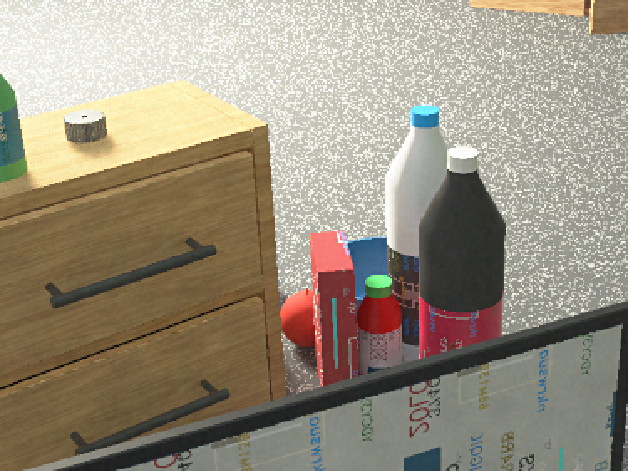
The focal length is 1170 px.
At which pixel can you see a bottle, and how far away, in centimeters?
(379, 327), 129.3 centimeters

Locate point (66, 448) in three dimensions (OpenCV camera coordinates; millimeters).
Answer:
(-235, 202, 1135)

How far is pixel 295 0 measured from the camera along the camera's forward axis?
9.264 feet

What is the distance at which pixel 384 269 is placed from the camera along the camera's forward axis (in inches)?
61.21

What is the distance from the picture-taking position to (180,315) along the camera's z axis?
1171 mm

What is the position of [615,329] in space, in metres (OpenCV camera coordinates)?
(0.165, 0.051, 0.632)

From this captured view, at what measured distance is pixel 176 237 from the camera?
3.678ft

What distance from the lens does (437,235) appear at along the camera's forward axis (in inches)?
45.29

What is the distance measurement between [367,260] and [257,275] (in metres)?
0.386

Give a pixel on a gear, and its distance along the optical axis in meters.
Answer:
(84,126), 1.119 meters

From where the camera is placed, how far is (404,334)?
1.340 m

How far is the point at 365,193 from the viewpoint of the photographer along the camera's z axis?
1.814 metres

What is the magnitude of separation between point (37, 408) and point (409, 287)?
0.428 m

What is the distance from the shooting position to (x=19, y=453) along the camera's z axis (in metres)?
1.107

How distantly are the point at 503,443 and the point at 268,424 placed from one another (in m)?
0.143

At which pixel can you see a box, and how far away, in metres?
[334,307], 1.256 metres
